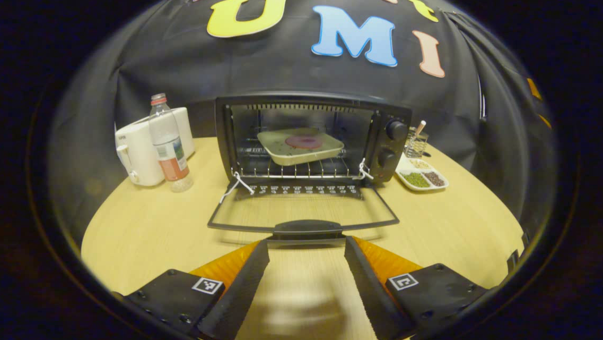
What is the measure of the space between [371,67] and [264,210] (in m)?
0.670

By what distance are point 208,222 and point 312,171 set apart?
8.74 inches

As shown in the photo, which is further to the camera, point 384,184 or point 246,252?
point 384,184

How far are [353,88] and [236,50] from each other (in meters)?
0.466

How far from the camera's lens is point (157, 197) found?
281 mm

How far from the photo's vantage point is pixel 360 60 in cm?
49.1

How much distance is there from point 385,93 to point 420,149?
29.8cm

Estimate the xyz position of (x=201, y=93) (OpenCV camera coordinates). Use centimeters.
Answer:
(-37.0, -31.6, 48.6)

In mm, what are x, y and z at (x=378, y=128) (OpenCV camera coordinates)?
(139, -83, 273)

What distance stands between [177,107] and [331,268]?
736 mm

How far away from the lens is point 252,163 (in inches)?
13.56

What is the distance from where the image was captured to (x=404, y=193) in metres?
0.333

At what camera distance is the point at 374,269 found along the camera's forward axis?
85 millimetres

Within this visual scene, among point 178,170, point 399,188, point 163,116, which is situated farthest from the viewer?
point 399,188

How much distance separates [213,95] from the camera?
0.504 m

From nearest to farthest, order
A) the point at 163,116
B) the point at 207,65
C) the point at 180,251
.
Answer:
the point at 180,251
the point at 163,116
the point at 207,65

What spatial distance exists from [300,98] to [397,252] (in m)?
0.304

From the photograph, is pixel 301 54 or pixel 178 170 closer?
pixel 178 170

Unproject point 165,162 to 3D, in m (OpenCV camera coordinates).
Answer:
(-0.272, -0.016, 0.260)

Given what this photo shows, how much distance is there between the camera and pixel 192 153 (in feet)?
1.520

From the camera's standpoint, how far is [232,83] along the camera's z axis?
1.619 ft

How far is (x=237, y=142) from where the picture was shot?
29.5cm

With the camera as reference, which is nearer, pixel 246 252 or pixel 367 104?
pixel 246 252
